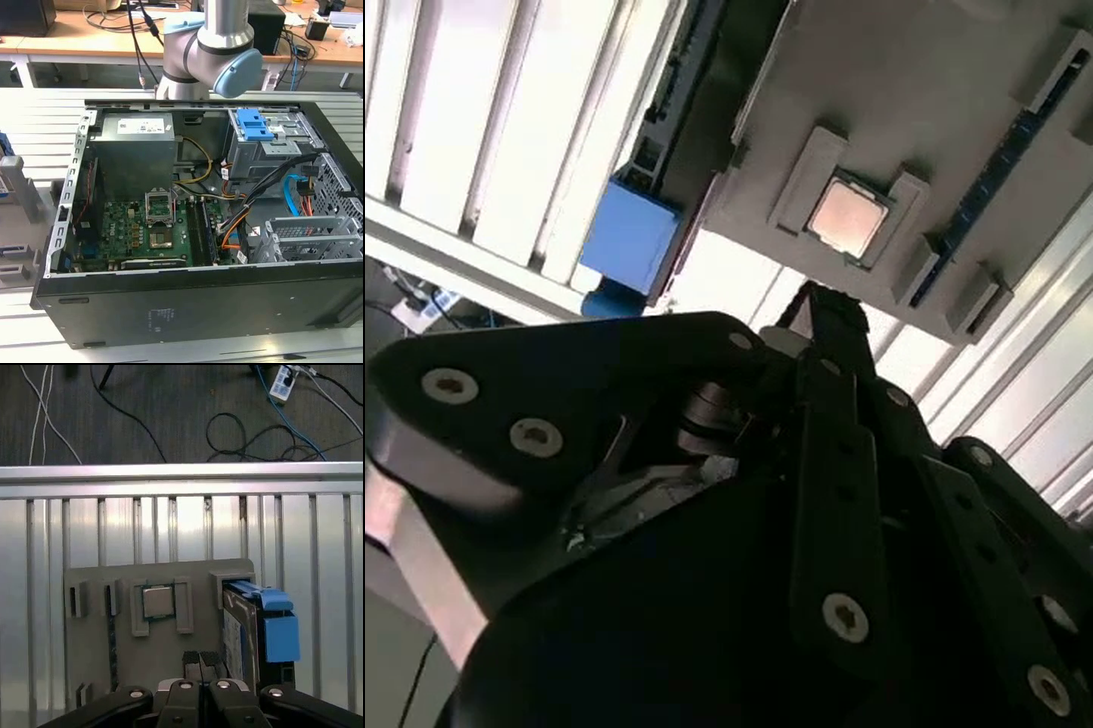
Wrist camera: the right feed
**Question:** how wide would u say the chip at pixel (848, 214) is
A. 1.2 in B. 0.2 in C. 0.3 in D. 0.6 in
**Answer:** A. 1.2 in

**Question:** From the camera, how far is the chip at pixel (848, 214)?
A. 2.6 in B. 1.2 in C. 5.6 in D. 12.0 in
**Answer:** D. 12.0 in

